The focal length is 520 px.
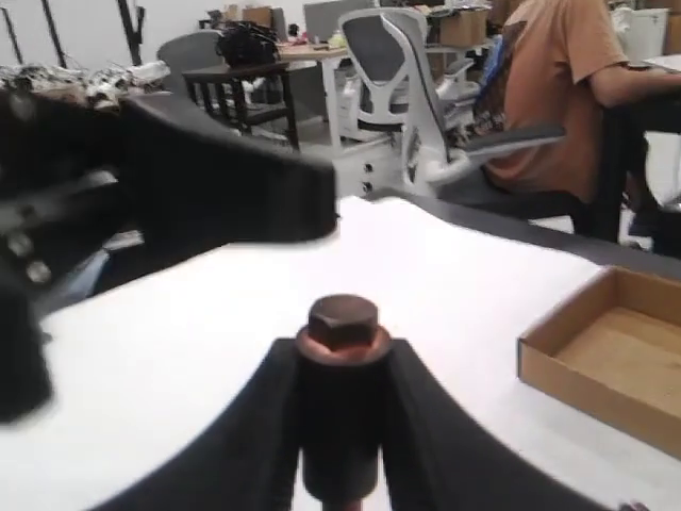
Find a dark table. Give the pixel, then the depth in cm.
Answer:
[239, 80], 202.5 cm

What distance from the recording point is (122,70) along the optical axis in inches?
76.20

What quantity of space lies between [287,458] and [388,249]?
0.588m

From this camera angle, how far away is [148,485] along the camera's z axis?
0.211 ft

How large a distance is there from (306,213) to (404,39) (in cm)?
144.4

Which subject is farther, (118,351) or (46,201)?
(118,351)

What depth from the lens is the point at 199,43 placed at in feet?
8.762

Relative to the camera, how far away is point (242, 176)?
0.468 feet

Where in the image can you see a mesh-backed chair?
[399,64]

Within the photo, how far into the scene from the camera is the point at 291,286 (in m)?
0.617

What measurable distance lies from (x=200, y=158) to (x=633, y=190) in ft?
5.869

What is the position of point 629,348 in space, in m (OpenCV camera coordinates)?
(0.245, 0.098, 0.445)

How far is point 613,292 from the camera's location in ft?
1.626

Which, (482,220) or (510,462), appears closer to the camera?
(510,462)

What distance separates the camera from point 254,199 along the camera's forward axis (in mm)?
142

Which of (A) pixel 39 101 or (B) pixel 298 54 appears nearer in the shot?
(A) pixel 39 101

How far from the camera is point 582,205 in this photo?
1.531 meters

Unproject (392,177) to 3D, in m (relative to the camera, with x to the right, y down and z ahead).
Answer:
(0.317, -0.333, 3.135)

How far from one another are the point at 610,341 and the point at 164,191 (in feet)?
1.402

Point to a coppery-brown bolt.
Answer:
(341, 320)
